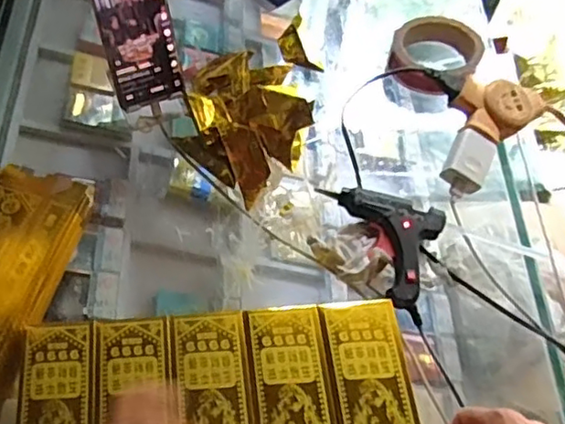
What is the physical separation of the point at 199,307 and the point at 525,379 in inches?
15.94

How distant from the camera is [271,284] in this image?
74.0 cm

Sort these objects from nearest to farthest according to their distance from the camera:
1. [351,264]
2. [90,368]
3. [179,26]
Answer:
[90,368]
[351,264]
[179,26]

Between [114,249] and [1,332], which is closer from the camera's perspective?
[1,332]

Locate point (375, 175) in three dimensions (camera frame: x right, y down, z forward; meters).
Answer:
(0.127, -0.048, 0.902)

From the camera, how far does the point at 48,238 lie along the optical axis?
0.558 meters

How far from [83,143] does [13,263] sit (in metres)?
0.229

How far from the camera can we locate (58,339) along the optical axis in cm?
49.5

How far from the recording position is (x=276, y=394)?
0.487 metres

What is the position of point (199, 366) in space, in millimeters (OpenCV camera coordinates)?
(-69, 130, 493)

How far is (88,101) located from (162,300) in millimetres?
273

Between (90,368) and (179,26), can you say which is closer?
(90,368)

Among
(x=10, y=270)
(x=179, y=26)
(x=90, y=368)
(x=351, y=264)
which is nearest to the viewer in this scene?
(x=90, y=368)

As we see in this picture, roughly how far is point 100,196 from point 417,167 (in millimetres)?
453

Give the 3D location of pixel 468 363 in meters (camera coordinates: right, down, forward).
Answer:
(0.218, 0.183, 0.754)

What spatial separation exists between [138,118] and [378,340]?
1.155 feet

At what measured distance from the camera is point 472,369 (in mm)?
757

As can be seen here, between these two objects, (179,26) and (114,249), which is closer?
(114,249)

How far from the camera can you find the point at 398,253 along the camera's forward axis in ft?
1.946

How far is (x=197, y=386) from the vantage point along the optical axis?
48.4 cm

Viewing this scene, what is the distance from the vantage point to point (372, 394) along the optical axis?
49.5 centimetres

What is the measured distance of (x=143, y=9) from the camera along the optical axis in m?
0.618

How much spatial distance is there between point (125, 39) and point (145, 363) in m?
0.335
